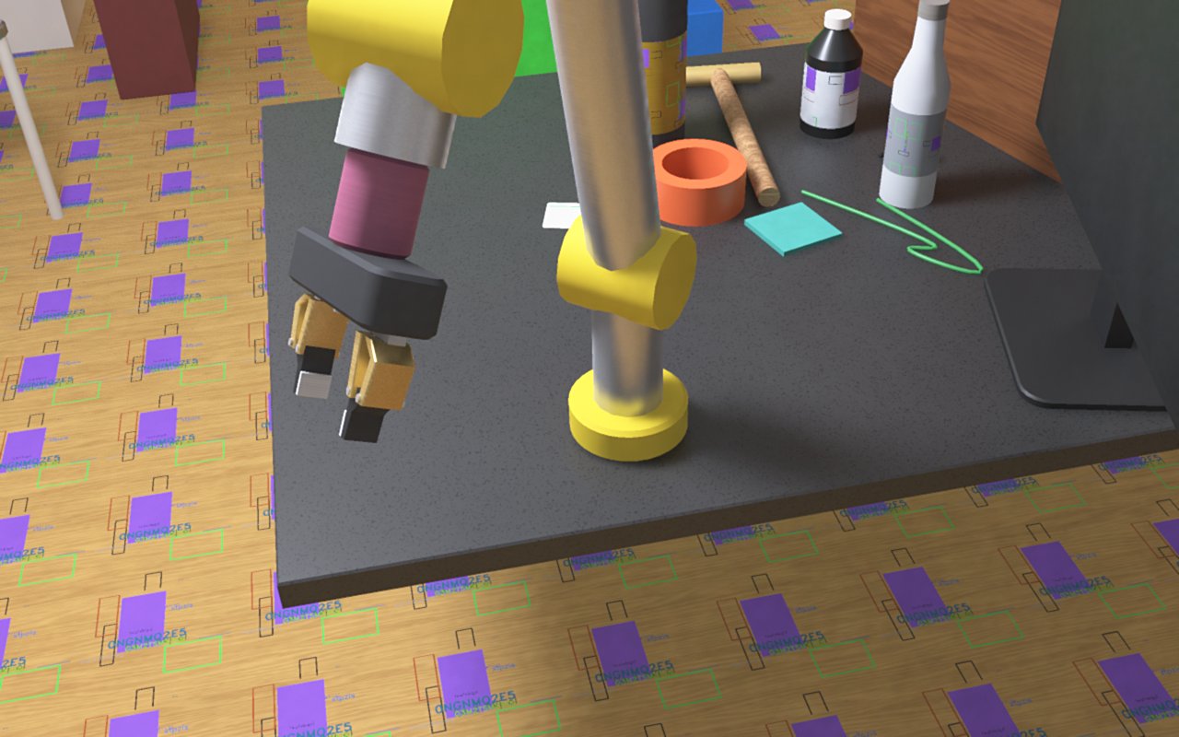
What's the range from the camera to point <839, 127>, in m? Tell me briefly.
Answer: The distance between the lens and point <839, 127> is 1.55 m.
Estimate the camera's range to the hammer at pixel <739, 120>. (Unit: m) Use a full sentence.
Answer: The z-distance from the camera to the hammer at pixel <739, 120> is 1.55 m.
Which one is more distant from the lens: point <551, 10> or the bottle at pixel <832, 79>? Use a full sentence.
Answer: From the camera's viewpoint, the farther of point <551, 10> and the bottle at pixel <832, 79> is the bottle at pixel <832, 79>.
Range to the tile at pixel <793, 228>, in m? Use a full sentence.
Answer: The picture puts the tile at pixel <793, 228> at a depth of 1.38 m.
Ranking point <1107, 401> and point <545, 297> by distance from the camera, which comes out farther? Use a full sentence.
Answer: Of point <1107, 401> and point <545, 297>, the one farther from the camera is point <545, 297>.
